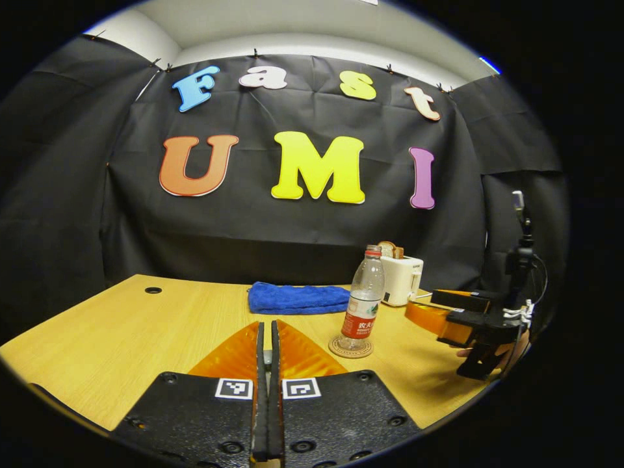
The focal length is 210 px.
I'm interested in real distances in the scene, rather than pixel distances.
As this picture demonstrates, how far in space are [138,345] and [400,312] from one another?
59.9 cm

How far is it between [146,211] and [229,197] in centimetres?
31.8

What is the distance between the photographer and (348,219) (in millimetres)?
697

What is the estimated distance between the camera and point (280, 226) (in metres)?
0.654

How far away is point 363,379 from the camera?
66mm

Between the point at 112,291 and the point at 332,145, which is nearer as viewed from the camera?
the point at 112,291

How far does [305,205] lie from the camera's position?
675 millimetres

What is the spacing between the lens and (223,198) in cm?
62.3

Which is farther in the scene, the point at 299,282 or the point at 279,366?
the point at 299,282

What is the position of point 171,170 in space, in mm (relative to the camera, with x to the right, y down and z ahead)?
(-490, -267, 587)

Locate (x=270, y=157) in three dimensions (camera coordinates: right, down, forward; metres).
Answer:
(-0.135, -0.302, 0.666)

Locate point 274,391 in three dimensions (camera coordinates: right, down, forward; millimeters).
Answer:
(-11, 75, 62)

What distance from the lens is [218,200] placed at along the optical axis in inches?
24.38

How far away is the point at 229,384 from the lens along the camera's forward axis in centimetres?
5.7

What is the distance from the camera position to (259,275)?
0.652 meters

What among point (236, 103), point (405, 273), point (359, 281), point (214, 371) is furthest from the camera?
point (236, 103)

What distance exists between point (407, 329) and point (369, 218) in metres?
0.435

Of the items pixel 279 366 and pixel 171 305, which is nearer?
pixel 279 366

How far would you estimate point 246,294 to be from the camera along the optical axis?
55.7 cm

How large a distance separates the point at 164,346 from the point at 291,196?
58.8 centimetres

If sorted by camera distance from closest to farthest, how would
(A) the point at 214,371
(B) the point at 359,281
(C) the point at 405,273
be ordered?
(A) the point at 214,371 → (B) the point at 359,281 → (C) the point at 405,273

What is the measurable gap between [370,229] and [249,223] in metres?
0.410

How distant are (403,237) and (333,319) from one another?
47.2 centimetres
